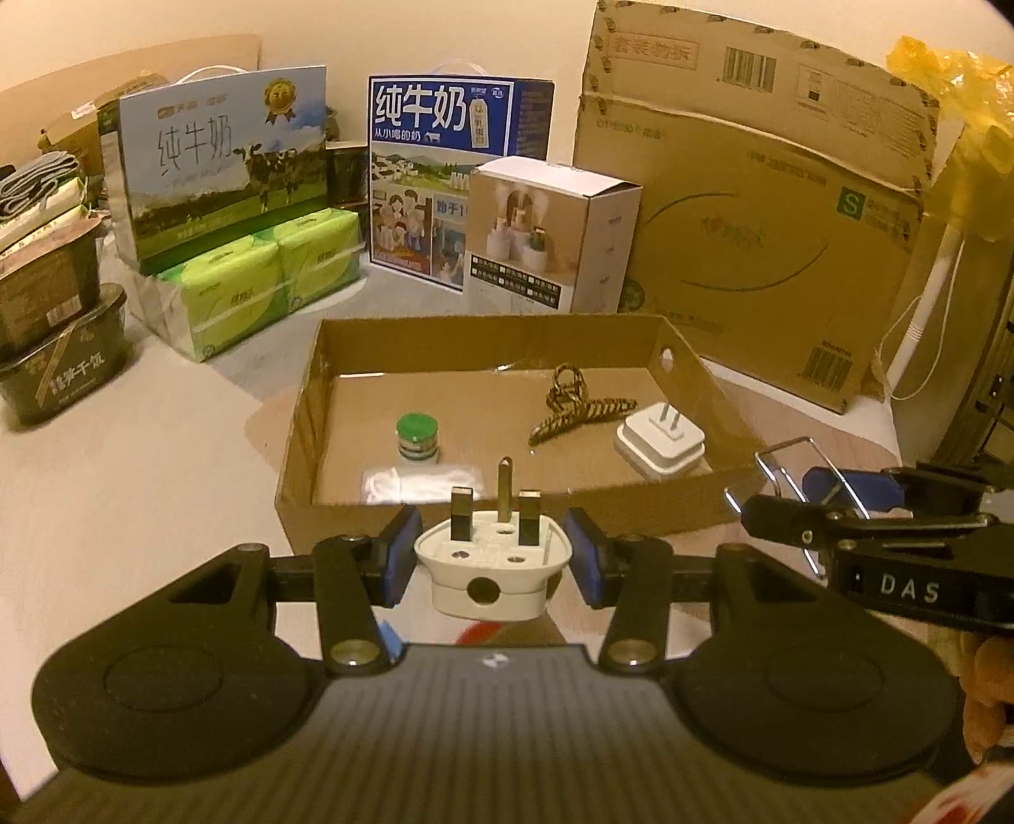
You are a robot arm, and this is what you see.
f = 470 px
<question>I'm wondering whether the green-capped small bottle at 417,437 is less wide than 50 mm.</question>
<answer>yes</answer>
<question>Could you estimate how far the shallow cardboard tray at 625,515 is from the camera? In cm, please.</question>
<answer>29 cm</answer>
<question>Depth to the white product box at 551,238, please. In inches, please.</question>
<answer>16 in</answer>
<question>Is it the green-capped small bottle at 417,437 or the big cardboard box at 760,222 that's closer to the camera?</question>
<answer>the green-capped small bottle</answer>
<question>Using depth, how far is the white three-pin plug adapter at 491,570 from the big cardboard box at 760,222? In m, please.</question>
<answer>0.46 m</answer>
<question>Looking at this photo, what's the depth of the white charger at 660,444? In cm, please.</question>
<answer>35 cm</answer>
